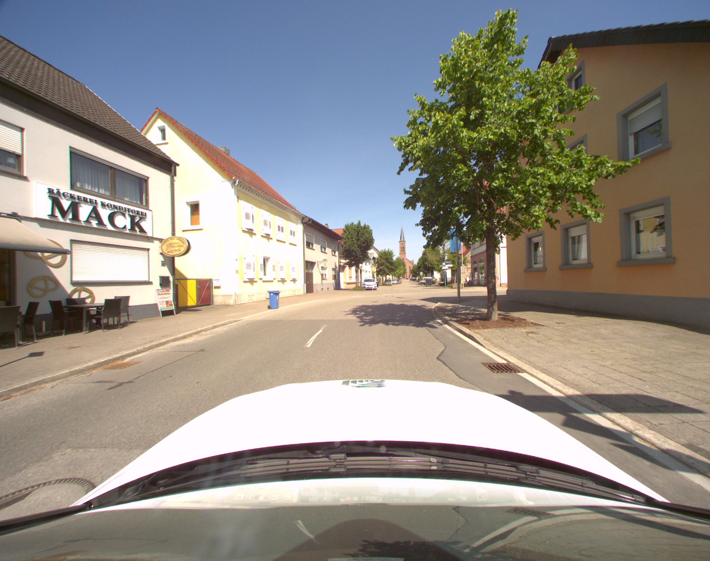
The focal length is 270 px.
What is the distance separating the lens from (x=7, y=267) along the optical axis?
278 inches

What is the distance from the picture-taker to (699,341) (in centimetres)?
500

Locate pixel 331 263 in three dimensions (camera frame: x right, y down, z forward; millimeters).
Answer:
(-3583, -1882, 32932)

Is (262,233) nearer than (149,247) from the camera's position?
No

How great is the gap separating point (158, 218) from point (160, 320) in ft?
13.4

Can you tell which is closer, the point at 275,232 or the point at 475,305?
the point at 475,305

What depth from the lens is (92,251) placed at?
8.61m

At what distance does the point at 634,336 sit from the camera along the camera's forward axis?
18.4 ft

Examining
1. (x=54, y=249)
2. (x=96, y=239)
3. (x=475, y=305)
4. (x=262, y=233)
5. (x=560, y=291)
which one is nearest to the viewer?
(x=54, y=249)

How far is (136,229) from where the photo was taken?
32.2 ft

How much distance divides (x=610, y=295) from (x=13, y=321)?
50.6 feet

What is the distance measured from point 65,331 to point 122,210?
4265 mm

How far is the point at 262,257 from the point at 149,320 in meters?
9.00

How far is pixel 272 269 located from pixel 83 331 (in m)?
12.1

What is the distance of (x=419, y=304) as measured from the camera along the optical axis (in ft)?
47.8

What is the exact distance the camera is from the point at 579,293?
9372 mm

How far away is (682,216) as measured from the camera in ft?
20.8

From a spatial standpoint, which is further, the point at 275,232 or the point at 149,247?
the point at 275,232

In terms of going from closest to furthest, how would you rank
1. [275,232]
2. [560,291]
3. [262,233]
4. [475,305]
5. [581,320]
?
[581,320]
[560,291]
[475,305]
[262,233]
[275,232]

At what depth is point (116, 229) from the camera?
30.0 feet

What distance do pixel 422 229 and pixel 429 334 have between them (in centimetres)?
381

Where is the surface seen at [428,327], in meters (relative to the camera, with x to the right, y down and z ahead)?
(2.08, 1.44, 8.05)

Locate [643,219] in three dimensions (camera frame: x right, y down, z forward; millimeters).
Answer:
(9300, -1931, 8717)
